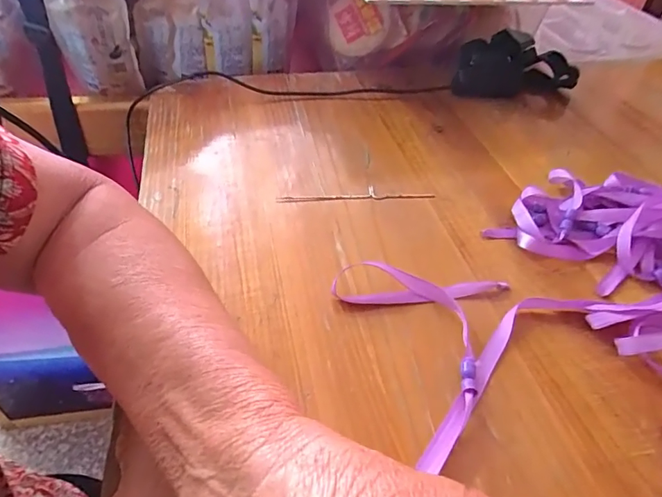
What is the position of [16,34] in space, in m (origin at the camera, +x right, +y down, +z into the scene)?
(-0.363, -0.247, 0.534)

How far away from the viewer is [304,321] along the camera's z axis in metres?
0.283

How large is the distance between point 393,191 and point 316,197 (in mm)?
63

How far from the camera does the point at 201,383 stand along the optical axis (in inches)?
6.69

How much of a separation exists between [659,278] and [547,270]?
7.1 centimetres

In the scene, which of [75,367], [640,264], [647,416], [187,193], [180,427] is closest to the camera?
[180,427]

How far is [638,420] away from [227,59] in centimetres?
53.1

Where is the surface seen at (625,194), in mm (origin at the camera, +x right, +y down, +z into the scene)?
(222, -40, 349)

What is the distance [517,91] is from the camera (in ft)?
1.781

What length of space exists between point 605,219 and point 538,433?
18.1 centimetres

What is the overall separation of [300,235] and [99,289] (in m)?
0.148

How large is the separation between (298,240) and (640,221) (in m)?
0.240

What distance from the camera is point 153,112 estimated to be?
46.0cm

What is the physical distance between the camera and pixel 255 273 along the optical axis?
0.302 m

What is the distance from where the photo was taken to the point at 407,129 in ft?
1.458

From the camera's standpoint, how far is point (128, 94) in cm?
54.4

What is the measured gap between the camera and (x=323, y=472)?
5.02 inches

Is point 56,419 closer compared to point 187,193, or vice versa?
point 187,193

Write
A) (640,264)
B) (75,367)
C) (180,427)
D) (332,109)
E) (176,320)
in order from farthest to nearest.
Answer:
(75,367) > (332,109) > (640,264) > (176,320) > (180,427)

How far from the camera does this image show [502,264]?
0.328 meters

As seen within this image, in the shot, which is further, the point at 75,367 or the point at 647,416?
the point at 75,367

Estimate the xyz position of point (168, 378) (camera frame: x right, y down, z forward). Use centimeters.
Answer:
(-6.2, 5.0, 17.8)

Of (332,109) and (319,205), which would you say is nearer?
(319,205)
